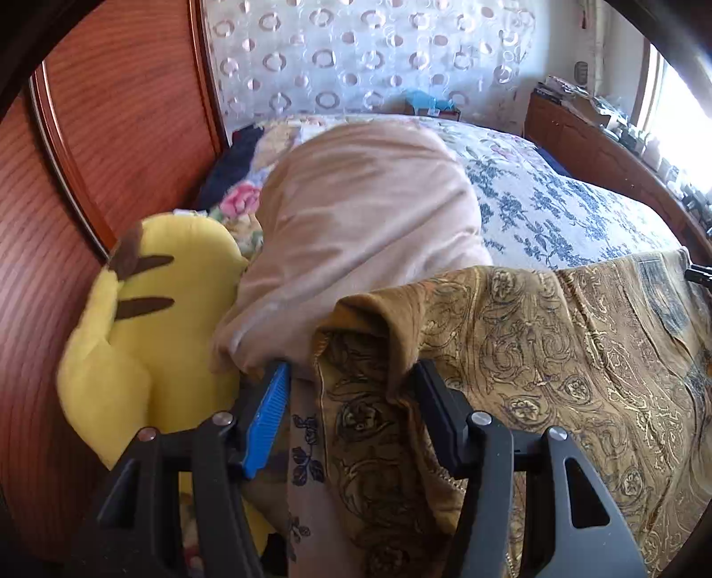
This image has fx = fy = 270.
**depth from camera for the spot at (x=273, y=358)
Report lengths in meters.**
0.114 m.

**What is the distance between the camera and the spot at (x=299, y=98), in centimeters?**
145.7 cm.

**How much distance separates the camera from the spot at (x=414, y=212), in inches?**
5.5 in.

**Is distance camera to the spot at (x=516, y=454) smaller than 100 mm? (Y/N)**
Y.

